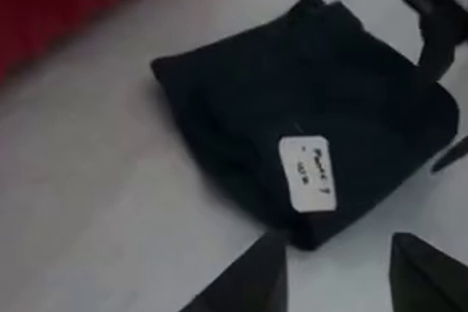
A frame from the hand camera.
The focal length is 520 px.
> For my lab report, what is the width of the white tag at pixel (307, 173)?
Something like 3.3 cm.
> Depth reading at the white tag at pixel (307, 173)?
Roughly 35.6 cm.
